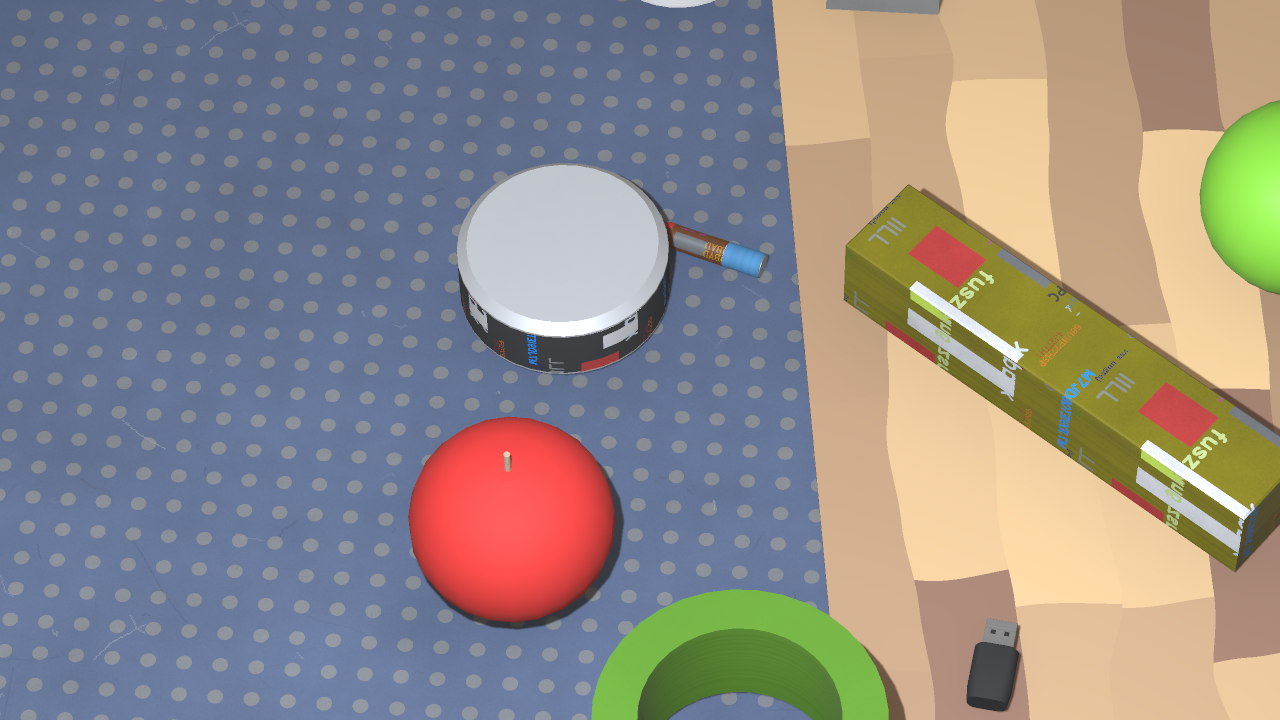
The z-distance from the camera to the can at (563, 268) is 1.80m.
The camera sees the USB stick at (993, 667) at a depth of 1.73m.
The range from the camera to the box at (1068, 375) is 1.76m.
The can at (563, 268) is roughly 0.08m across.
